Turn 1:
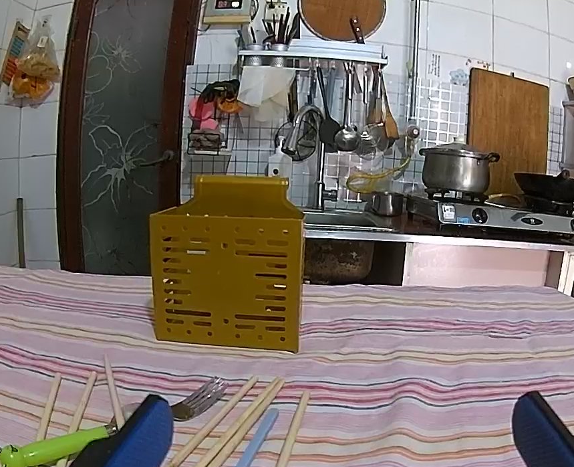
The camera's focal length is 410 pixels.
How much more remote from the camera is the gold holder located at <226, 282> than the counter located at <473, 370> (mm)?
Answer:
Approx. 57 mm
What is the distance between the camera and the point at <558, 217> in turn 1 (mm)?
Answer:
Approx. 1215 mm
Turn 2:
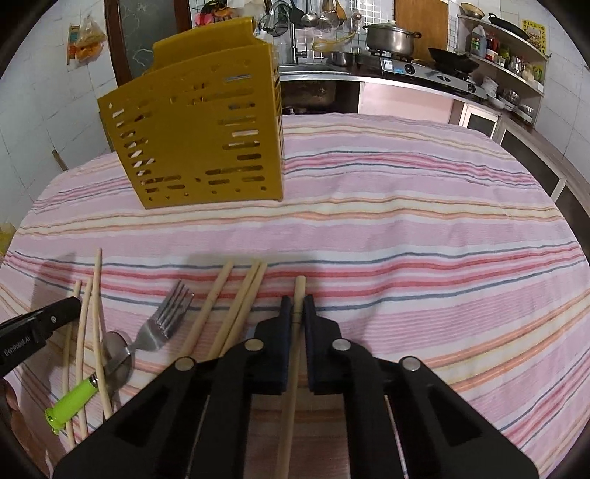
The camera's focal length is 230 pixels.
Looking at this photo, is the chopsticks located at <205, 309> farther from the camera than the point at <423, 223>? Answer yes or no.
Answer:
No
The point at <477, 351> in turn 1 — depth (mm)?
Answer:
Approx. 371 mm
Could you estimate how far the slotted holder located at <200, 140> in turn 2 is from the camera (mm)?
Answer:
Approx. 149 mm
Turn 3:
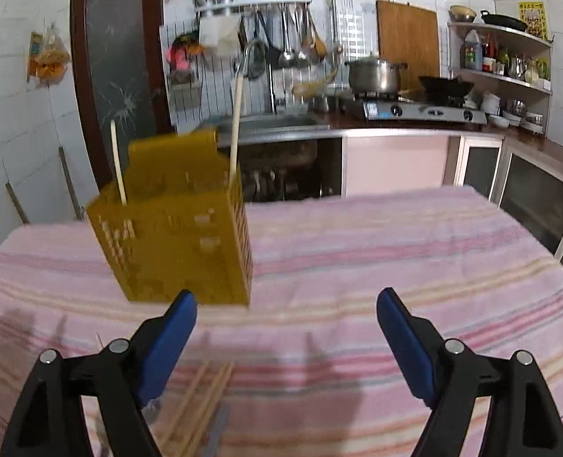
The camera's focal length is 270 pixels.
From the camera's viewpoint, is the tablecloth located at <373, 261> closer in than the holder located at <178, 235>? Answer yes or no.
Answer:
No
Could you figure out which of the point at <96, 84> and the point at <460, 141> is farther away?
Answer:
The point at <96, 84>
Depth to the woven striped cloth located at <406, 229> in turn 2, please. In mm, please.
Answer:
Approx. 159 mm
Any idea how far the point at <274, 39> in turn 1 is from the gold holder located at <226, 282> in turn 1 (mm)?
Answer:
Approx. 1423 mm
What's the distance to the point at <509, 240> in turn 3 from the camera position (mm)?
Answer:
Approx. 294 mm
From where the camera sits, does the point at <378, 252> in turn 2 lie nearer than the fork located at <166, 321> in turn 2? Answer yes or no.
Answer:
No
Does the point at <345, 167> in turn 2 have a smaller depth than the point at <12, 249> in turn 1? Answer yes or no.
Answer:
Yes
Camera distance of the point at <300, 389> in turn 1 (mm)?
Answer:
Approx. 312 mm
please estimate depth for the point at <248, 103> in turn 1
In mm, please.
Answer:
Approx. 1470 mm
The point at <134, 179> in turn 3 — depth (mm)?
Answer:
Approx. 278 mm
